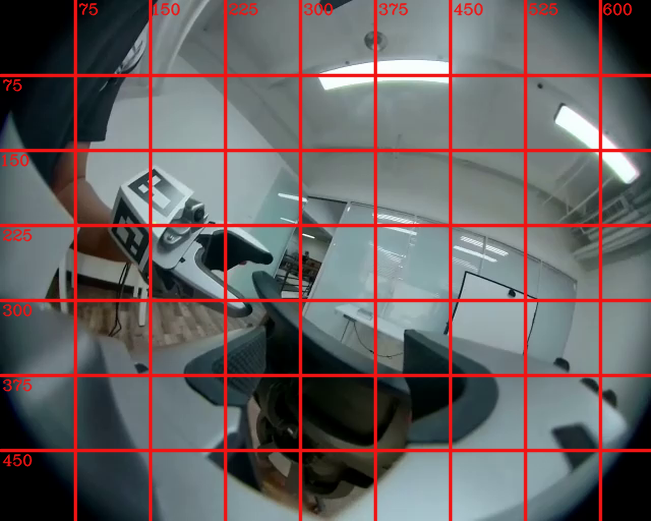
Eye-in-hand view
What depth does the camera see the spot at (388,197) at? Estimated at 2.25 meters.
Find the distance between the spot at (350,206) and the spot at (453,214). Around 1.60 meters, point to point.
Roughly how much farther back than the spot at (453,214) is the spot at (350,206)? My estimate is 0.71 meters.
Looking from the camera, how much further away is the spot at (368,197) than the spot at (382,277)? By about 0.34 meters.
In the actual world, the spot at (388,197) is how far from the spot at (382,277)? I get 1.27 meters.
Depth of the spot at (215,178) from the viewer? 1.55 meters or so.
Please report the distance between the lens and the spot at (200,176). Looks like 1.41 meters.
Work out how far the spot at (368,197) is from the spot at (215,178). approx 2.26 meters
